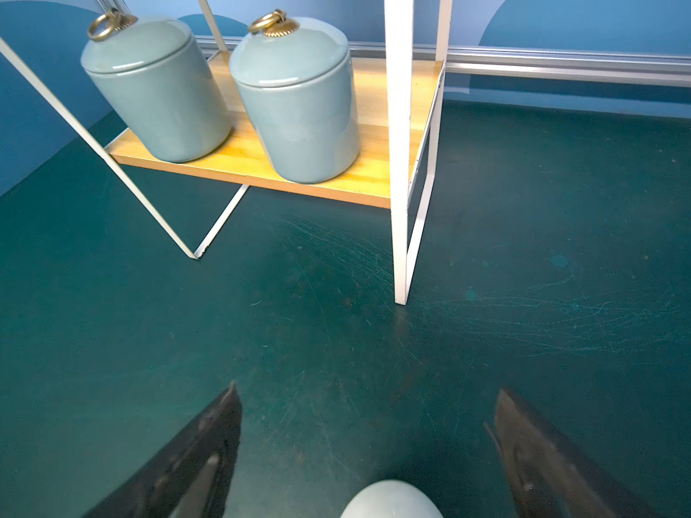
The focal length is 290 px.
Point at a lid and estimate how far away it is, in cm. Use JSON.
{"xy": [280, 56], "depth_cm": 17.5}
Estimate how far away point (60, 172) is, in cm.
54.6
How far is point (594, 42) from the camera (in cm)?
44.4
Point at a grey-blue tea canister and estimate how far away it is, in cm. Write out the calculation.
Pixel: (142, 60)
Endpoints: (116, 111), (200, 51)
Span in pixels = √((200 - 116)² + (111 - 51)²) = 103 px
Physical span ≈ 7.5 cm
Distance = focal length · physical span / span in pixels = 290 · 7.5 / 103 = 21.1 cm
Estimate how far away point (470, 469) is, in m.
0.253
